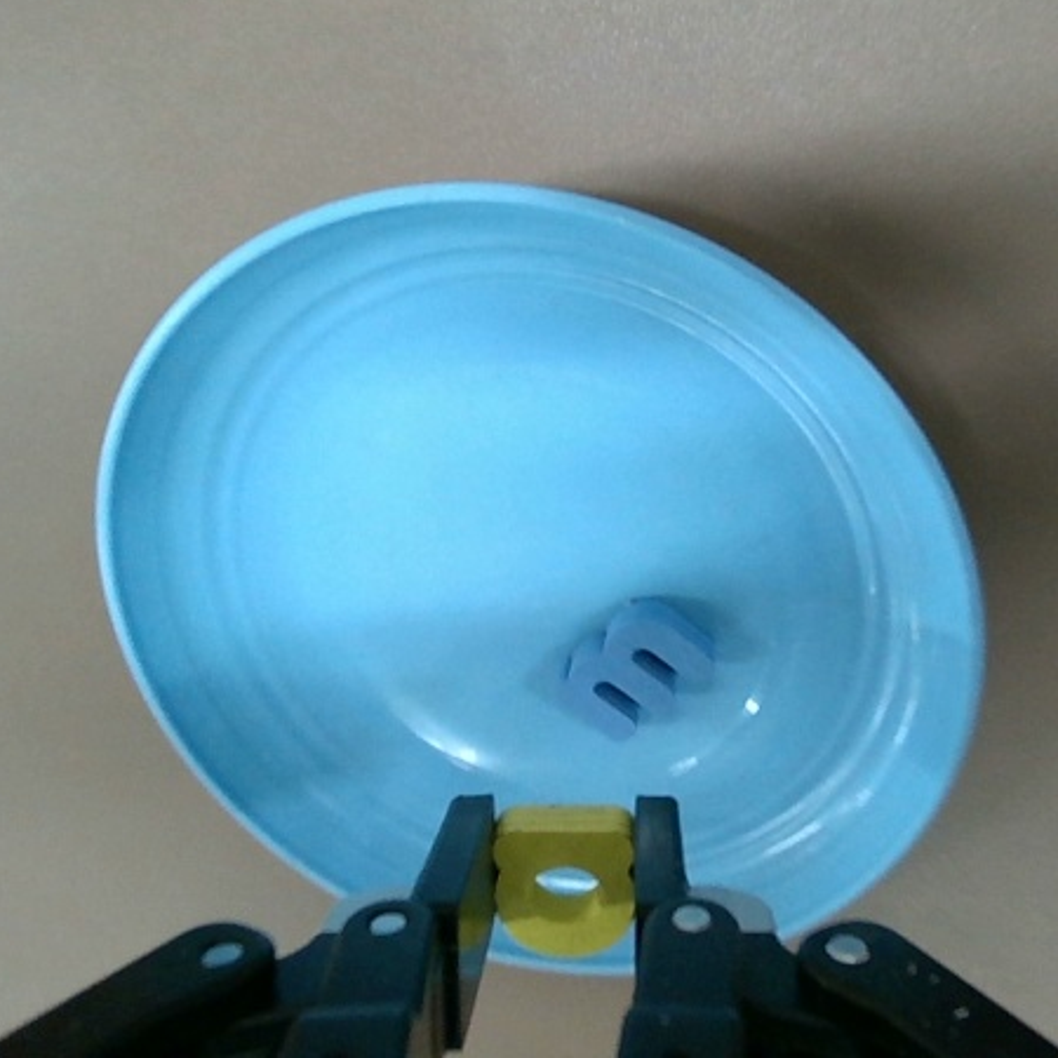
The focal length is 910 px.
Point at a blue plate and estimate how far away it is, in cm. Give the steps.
Position in the image: (330, 353)
Edge pixels: (97, 512), (980, 589)
Span in the image = √((980 − 97)² + (589 − 512)²) = 886 px
Real span ≈ 18.8 cm
Depth = focal length × real span / span in the image = 910 × 18.8 / 886 = 19.3 cm
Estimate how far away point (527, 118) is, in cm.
17.9
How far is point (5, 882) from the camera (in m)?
0.31
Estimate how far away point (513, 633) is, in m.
0.22
